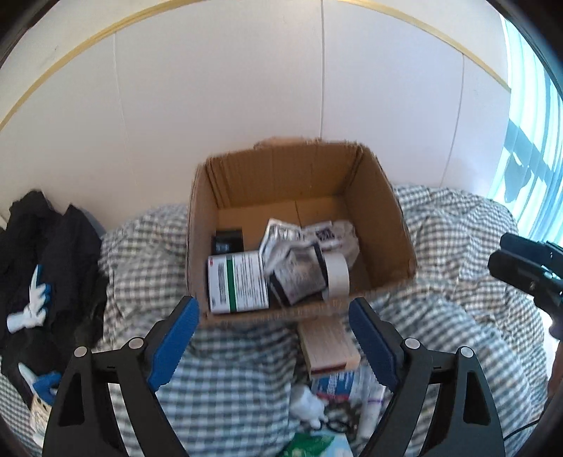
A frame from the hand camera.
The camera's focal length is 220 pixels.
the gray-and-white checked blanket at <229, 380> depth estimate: 9.1 in
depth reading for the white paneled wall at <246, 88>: 11.7 in
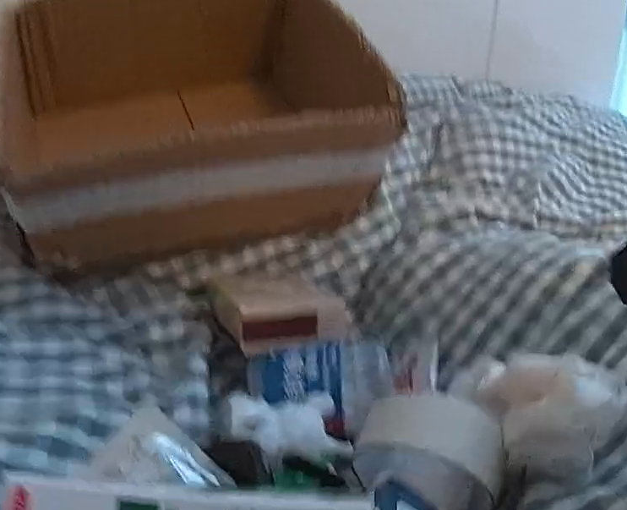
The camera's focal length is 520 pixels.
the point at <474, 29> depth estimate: 25.5 in
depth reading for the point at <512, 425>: 8.2 in
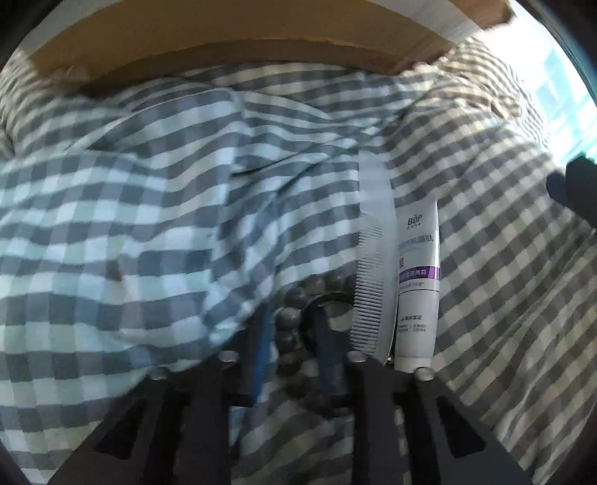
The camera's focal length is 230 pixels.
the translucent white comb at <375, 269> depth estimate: 4.7 in
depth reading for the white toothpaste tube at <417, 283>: 4.1 in
